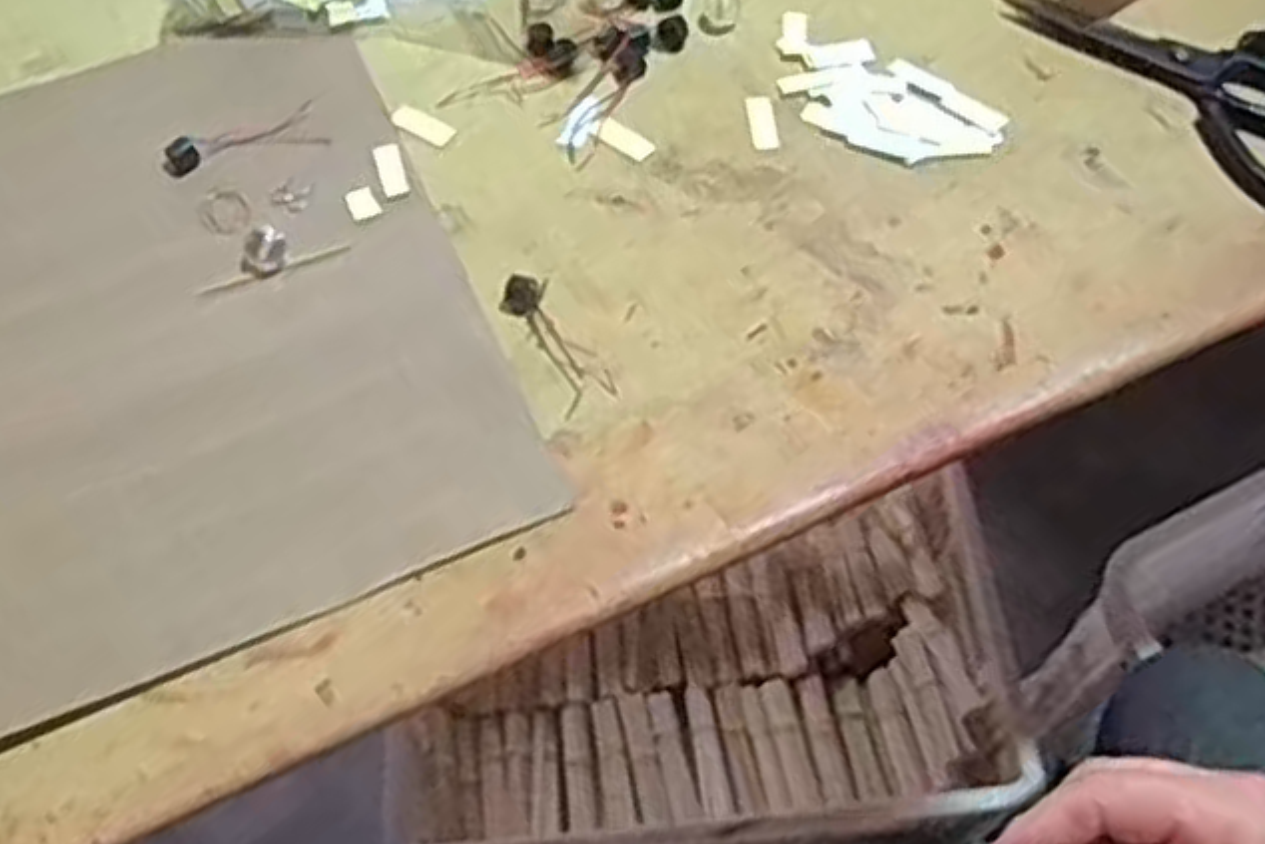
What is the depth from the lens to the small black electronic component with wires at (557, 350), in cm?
47.6
